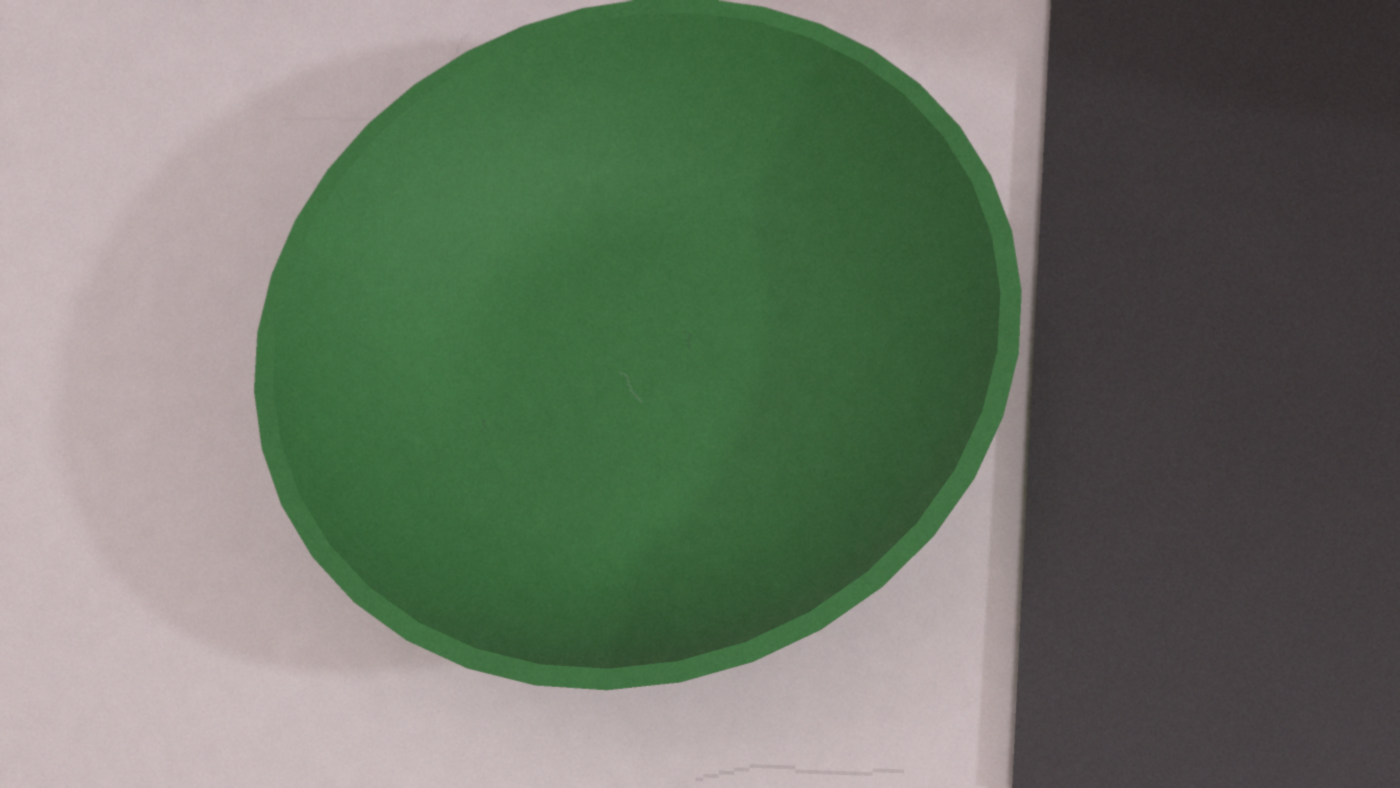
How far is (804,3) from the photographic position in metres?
0.319

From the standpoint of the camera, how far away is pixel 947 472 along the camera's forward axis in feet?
0.825

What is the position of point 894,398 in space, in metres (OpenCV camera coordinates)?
(0.029, 0.001, 0.274)

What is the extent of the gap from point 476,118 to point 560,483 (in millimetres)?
63

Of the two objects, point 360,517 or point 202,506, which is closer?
point 360,517

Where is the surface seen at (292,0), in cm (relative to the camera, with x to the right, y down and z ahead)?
(-7.6, -7.3, 33.9)

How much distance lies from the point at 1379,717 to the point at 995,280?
0.261 feet

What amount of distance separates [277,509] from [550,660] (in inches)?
2.62

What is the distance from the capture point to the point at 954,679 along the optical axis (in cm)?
26.2

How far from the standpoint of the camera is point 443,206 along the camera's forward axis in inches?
11.72

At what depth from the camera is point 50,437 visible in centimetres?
30.5

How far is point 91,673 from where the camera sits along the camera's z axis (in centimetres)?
28.5

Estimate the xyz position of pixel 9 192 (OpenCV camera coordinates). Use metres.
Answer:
(-0.125, -0.036, 0.329)

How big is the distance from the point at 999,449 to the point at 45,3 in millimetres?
203

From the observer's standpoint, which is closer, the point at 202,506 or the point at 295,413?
the point at 295,413

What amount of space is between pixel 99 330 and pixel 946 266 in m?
0.146

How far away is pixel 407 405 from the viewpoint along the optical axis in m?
0.288

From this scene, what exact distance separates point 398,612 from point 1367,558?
0.447 feet

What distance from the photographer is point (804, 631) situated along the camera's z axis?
0.243 m

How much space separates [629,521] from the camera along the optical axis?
0.277 meters
